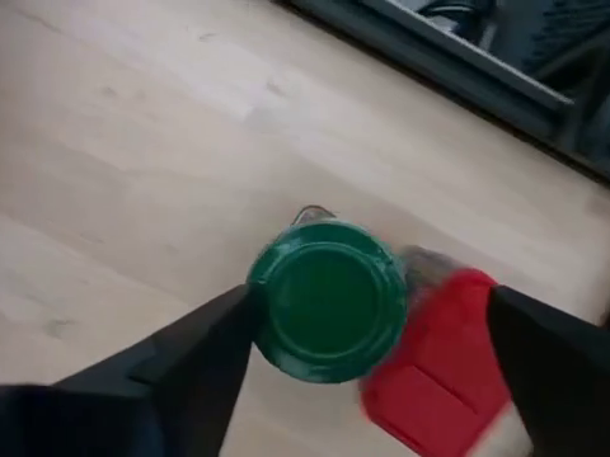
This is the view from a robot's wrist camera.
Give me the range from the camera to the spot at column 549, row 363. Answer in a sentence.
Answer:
The distance between the lens and the spot at column 549, row 363 is 76 mm.
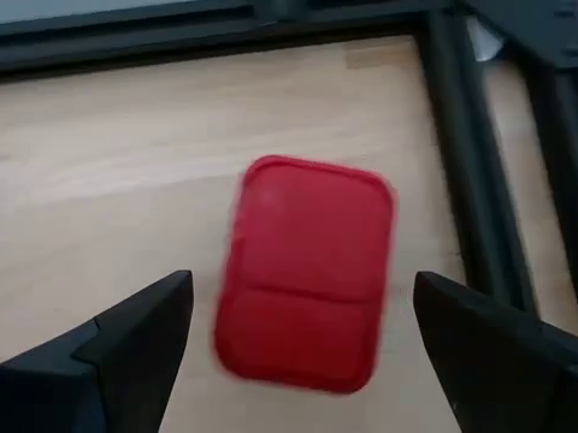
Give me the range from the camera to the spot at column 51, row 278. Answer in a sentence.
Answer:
The distance between the lens and the spot at column 51, row 278 is 180 mm.
